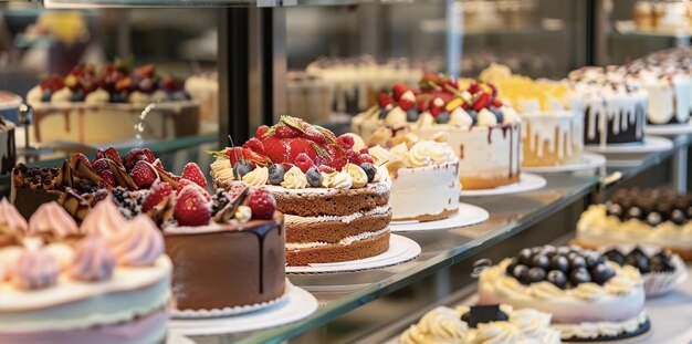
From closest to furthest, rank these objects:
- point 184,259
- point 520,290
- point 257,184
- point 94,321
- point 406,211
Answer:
point 94,321, point 184,259, point 257,184, point 406,211, point 520,290

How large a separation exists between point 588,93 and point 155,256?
11.1 feet

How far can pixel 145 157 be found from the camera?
2.52 meters

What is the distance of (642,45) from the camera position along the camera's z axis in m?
6.28

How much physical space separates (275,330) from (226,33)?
1.55 meters

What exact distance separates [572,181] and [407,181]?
3.01ft

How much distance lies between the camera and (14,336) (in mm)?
1678

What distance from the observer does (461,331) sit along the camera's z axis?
11.7 ft

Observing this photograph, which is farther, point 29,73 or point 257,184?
point 29,73

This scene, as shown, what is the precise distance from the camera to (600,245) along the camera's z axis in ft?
17.1

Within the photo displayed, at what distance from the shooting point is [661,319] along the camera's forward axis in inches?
173

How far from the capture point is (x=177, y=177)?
2490 mm

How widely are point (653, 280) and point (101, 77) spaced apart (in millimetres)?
2281

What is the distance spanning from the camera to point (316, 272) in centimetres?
260

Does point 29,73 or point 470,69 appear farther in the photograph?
point 470,69

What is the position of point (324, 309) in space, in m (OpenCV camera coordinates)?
(-0.04, 0.27, 2.31)

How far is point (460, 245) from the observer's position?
9.56 feet

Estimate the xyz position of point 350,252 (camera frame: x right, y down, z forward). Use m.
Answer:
(0.01, 0.19, 2.71)

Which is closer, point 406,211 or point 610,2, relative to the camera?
point 406,211

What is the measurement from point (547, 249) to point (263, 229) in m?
2.25

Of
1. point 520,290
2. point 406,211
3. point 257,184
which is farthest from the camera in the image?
point 520,290

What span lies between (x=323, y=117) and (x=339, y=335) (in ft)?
4.06

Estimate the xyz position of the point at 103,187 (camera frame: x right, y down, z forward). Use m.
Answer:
(-0.48, 0.03, 2.34)
